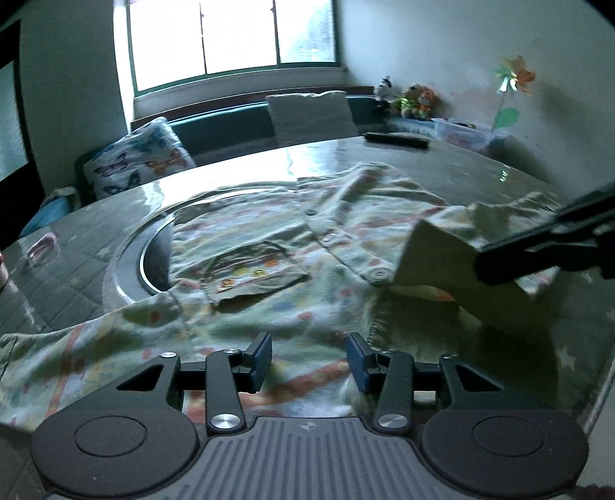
**Give the depth of the counter seen at (x=461, y=169) relative to the camera.
A: 30.9 centimeters
B: 46.5 centimeters**
B

**depth of the spot at (x=215, y=111)
A: 347.0 centimeters
B: 89.9 centimeters
C: 176.6 centimeters**
C

**The spot at (x=474, y=200) and the spot at (x=174, y=334): which of them is farther from the lens?
A: the spot at (x=474, y=200)
B: the spot at (x=174, y=334)**
A

**Find the depth of the spot at (x=389, y=369).
A: 8.9 centimeters
B: 5.1 centimeters**
A

**how far apart the counter seen at (x=461, y=169) and the spot at (x=389, y=369)
A: 51.0 centimeters
B: 75.2 centimeters**
A

**Give me the range from the camera to the spot at (x=375, y=187).
A: 37.7 centimeters
B: 22.6 centimeters**
A

**If I'm looking through this camera, how far away is the spot at (x=83, y=165)?
A: 441.6 centimeters
B: 124.9 centimeters
C: 234.8 centimeters**
B

